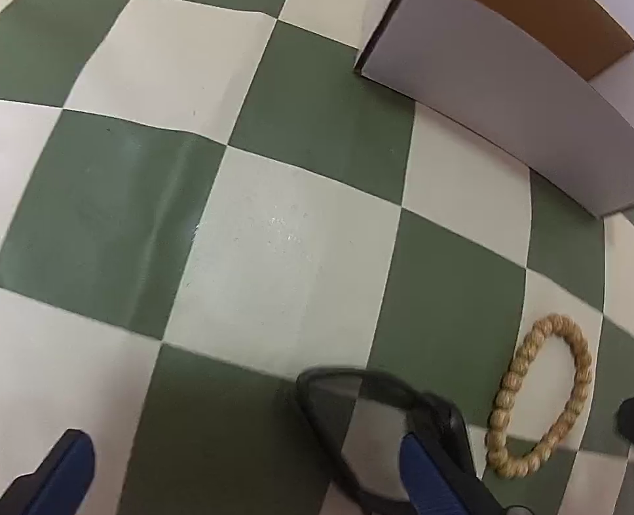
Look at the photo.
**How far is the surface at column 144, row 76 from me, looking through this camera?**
14.5 cm from the camera.

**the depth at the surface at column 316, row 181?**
Looks like 15.4 cm.

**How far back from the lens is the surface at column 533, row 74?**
The depth is 13.7 cm.

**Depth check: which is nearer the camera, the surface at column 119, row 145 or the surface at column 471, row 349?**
The surface at column 119, row 145, I think.

